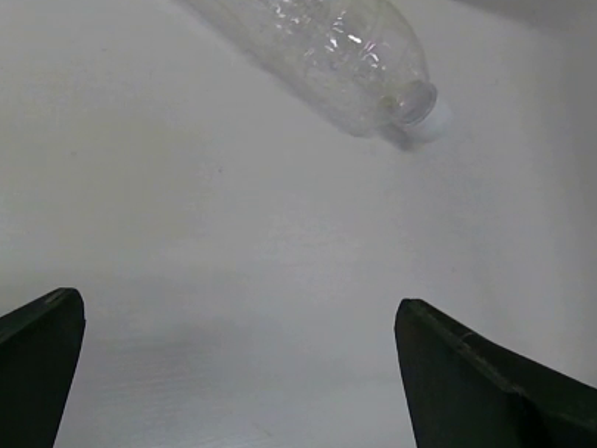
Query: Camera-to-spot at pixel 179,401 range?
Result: 28.2cm.
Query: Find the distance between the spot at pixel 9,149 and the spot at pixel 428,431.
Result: 21.2cm.
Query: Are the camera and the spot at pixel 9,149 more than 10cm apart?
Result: Yes.
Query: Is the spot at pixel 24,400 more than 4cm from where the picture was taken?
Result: Yes.
